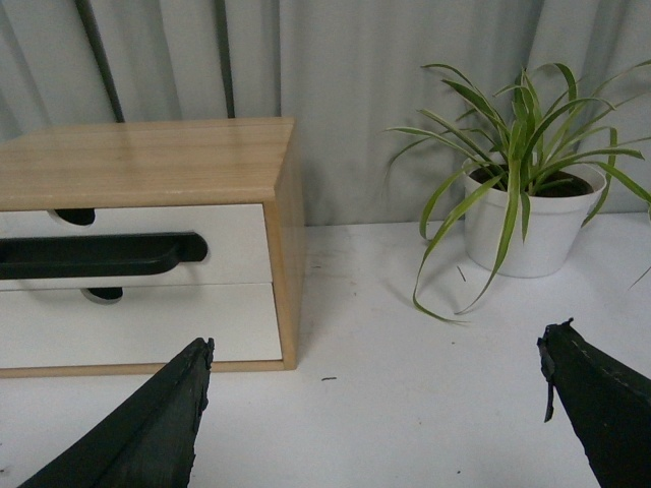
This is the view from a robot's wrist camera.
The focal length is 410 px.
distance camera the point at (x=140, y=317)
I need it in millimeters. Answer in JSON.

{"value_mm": 395}

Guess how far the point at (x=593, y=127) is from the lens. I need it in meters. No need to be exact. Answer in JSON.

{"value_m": 0.59}

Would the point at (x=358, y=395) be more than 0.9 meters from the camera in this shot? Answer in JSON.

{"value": false}

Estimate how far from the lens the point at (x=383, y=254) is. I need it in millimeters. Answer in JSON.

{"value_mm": 640}

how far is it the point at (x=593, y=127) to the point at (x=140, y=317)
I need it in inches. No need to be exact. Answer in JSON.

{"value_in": 26}

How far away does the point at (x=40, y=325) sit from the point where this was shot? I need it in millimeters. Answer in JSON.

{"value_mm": 400}

